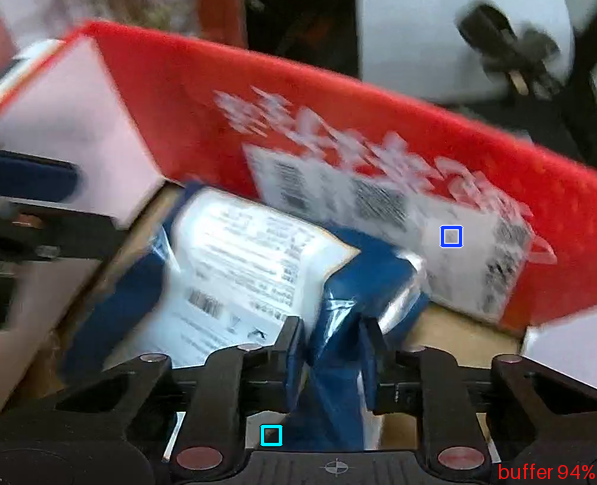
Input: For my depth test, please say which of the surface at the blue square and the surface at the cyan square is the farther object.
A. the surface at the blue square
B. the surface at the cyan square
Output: A.
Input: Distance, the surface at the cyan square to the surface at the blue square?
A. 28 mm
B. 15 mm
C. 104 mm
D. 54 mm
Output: C.
